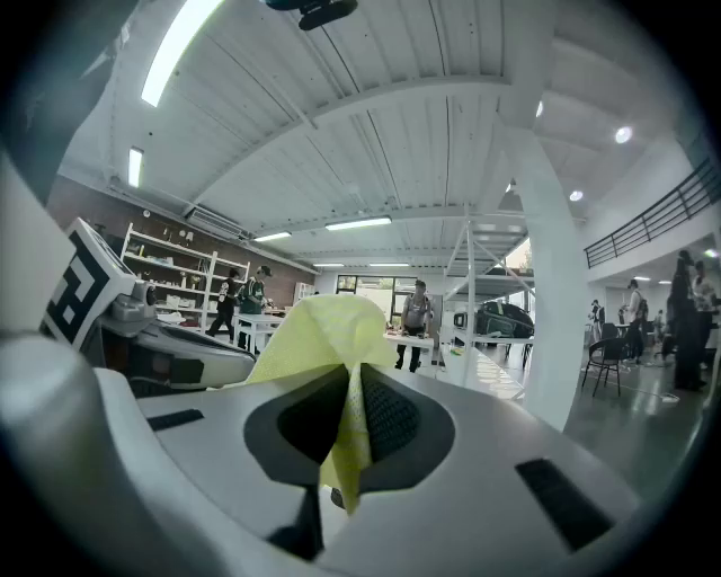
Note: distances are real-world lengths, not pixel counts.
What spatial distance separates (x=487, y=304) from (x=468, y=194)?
78.36 inches

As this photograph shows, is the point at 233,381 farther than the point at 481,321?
No

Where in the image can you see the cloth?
(328, 351)

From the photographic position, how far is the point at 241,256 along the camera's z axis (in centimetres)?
440.6

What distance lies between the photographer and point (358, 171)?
6.831 ft

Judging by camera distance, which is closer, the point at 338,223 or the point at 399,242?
the point at 338,223

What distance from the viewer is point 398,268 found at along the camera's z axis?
5243 mm

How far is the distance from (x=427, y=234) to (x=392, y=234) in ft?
2.69

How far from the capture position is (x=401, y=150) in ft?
5.39

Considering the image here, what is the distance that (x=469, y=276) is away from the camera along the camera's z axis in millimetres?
1061

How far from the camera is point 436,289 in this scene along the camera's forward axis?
16.772 ft

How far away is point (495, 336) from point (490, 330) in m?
0.05

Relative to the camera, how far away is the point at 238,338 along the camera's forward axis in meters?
2.54

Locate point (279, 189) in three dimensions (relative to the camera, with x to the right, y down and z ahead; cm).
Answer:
(-130.9, -158.5, 254.5)

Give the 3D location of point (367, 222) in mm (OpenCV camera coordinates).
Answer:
(185, -988, 2696)

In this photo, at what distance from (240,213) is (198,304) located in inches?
92.83

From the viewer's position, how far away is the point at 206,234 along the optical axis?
3466 millimetres

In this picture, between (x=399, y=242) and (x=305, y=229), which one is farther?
(x=399, y=242)
